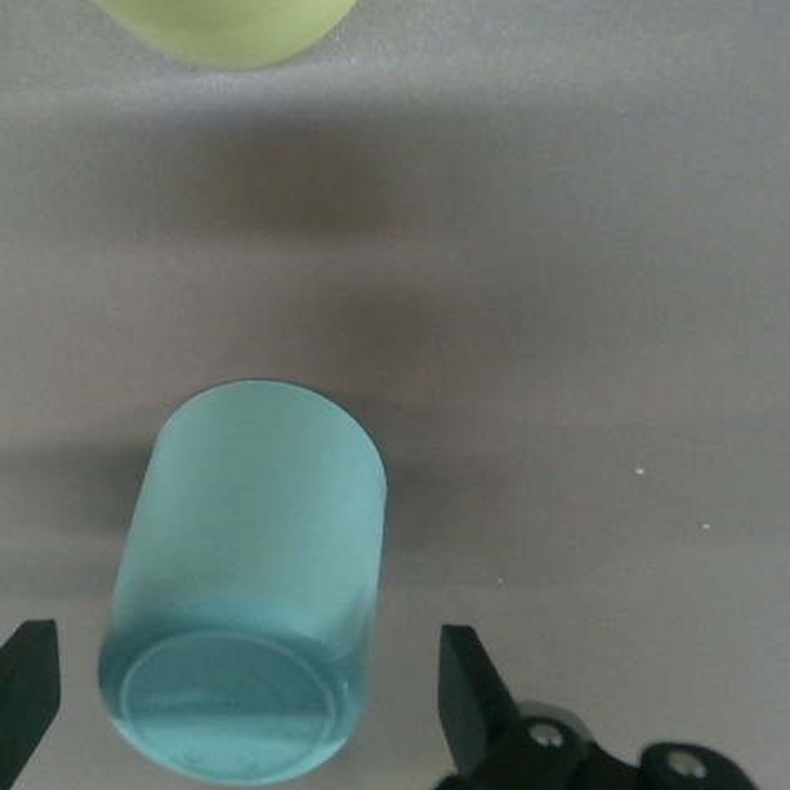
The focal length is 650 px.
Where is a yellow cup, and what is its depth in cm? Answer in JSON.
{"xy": [221, 34], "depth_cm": 12.3}
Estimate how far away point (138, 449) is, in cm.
20.2
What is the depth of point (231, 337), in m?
0.185
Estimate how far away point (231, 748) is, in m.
0.137
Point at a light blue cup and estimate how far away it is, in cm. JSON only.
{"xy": [233, 661], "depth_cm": 12.5}
